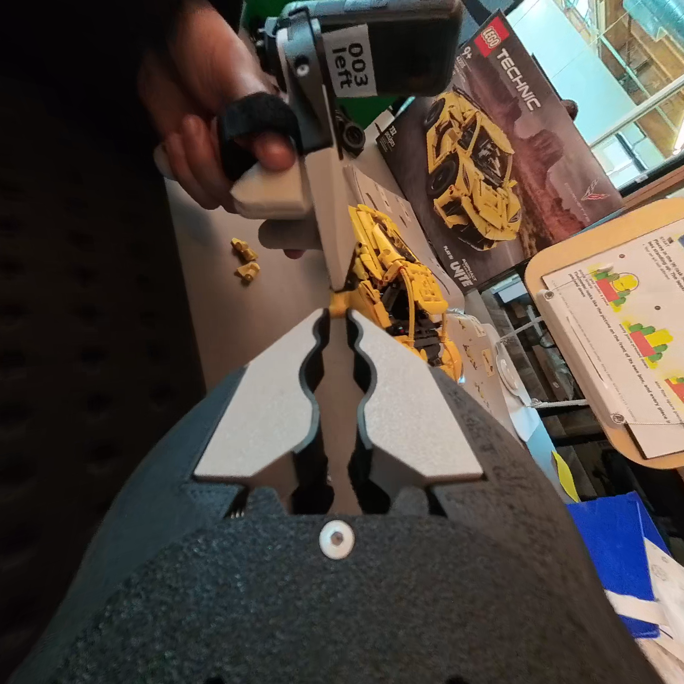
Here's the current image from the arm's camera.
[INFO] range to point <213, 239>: 0.227 metres
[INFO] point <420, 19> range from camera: 0.160 metres
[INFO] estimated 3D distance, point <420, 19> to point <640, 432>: 0.517 metres
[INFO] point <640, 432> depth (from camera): 0.385 metres
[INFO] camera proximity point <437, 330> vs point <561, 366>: point <437, 330>
